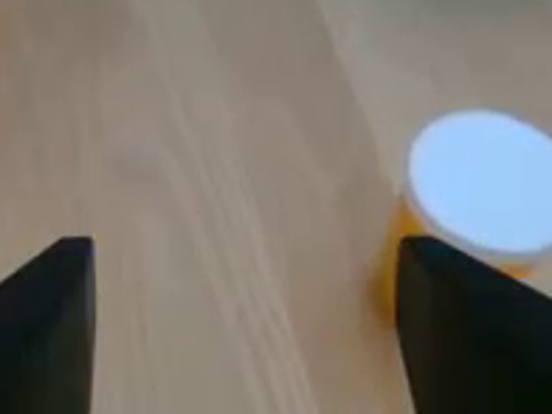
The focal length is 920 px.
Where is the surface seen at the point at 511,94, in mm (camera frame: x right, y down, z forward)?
(86, -43, 352)

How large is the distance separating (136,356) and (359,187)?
97mm

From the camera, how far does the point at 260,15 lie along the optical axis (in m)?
0.358

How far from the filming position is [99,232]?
296 millimetres

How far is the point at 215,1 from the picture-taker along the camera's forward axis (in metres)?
0.359

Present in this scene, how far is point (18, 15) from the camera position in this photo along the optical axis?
0.343 meters

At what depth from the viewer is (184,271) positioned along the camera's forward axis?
0.293m

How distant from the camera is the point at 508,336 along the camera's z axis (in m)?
0.083

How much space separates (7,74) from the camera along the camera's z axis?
32.7 centimetres

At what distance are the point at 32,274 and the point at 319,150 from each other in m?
0.239

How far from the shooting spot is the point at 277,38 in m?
0.353

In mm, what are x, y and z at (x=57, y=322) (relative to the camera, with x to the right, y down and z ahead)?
(-20, 10, 81)

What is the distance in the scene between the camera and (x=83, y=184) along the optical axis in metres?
0.306

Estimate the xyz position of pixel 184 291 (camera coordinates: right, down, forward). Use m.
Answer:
(-0.030, 0.026, 0.290)

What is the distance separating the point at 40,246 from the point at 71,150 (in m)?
0.039
